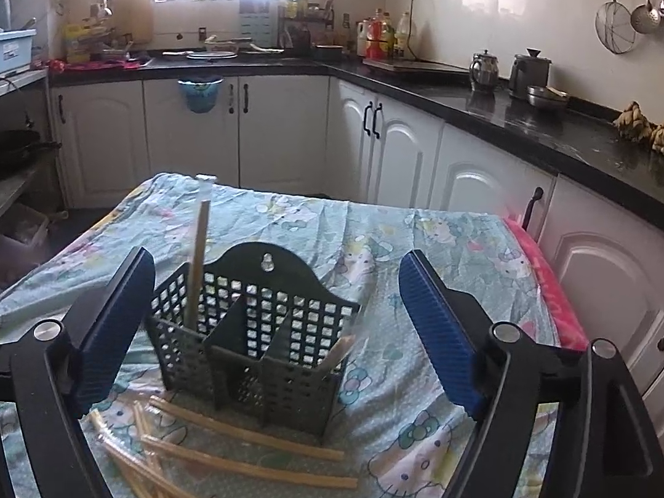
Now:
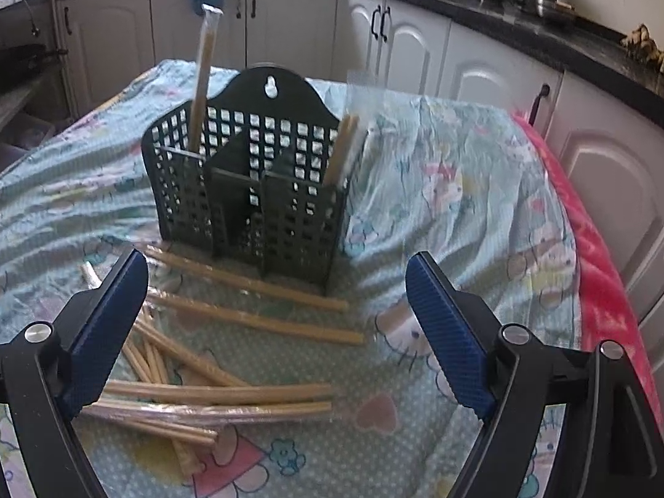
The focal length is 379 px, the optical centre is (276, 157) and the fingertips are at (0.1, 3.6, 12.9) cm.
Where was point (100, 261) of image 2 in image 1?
[106, 407]
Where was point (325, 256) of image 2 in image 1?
[322, 410]
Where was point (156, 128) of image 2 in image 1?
[156, 299]
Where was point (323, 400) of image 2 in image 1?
out of view
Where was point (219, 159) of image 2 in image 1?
[218, 332]
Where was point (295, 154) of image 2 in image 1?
[292, 322]
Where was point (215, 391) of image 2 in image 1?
out of view
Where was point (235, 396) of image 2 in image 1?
out of view
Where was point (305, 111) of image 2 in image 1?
[301, 286]
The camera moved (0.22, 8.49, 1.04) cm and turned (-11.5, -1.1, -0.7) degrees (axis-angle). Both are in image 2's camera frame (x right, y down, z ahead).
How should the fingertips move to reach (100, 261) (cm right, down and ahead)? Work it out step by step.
Same point in image 1: (106, 407)
Lens distortion: too large to triangulate
Depth ≈ 32.4 cm
Right of the camera ≈ -16.9 cm
Down from the camera ≈ 9.9 cm
From the fingertips = (right, down, depth) - fingertips = (-16.9, 9.9, 32.4) - (0.1, 3.6, 12.9) = (-17.0, 6.3, 19.5) cm
Is that point where the fingertips would close? no
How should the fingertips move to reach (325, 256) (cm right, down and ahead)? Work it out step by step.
Same point in image 1: (322, 410)
Lens distortion: too large to triangulate
Depth ≈ 29.1 cm
Right of the camera ≈ 3.8 cm
Down from the camera ≈ 7.8 cm
From the fingertips = (right, down, depth) - fingertips = (3.8, 7.8, 29.1) - (0.1, 3.6, 12.9) = (3.7, 4.2, 16.2) cm
Is that point where the fingertips would close? no
